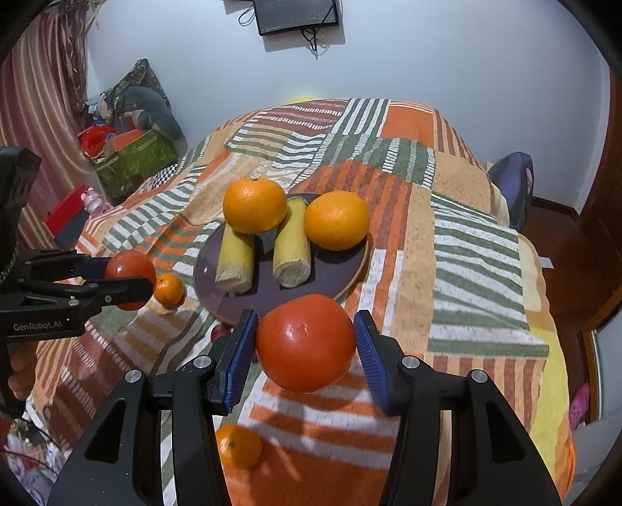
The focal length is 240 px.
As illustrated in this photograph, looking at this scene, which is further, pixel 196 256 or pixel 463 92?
pixel 463 92

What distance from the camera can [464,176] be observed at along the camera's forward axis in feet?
1.098

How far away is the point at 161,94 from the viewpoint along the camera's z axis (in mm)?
1095

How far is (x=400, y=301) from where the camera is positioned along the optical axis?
0.617 ft

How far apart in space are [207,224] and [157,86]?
1.548 meters

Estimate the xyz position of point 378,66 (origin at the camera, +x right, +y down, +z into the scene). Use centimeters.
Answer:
(36.6, -94.6, 86.3)

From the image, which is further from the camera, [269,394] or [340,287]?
[340,287]

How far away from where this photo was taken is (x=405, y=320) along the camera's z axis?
182 mm

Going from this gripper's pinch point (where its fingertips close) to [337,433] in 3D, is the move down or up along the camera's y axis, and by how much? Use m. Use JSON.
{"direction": "down", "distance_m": 0.084}

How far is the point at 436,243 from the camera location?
0.775ft

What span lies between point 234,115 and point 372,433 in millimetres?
1545

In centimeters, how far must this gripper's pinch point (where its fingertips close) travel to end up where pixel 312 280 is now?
9.9

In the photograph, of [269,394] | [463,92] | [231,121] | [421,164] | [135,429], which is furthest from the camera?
[463,92]

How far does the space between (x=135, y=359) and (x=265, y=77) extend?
1372 mm

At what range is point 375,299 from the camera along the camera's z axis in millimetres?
198

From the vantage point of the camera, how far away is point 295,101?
109.7 cm

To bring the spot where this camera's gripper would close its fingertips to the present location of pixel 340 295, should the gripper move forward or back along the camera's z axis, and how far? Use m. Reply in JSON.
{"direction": "forward", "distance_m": 0.066}

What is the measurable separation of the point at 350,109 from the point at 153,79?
57.54 inches

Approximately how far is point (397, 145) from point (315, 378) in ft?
1.316

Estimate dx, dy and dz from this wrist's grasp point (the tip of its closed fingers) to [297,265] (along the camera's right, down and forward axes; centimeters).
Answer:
(-0.7, -3.0, 8.3)

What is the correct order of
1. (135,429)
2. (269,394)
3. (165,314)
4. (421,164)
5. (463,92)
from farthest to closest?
1. (463,92)
2. (421,164)
3. (165,314)
4. (269,394)
5. (135,429)

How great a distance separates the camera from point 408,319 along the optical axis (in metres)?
0.181

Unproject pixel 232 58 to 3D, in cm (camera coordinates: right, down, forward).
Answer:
(-39.6, -110.9, 94.4)

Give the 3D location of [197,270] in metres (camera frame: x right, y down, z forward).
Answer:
(-0.121, 0.014, 0.254)

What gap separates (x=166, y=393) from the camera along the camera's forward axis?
2.37 inches

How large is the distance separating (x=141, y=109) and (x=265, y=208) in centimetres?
157.7

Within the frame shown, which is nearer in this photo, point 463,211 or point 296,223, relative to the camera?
point 296,223
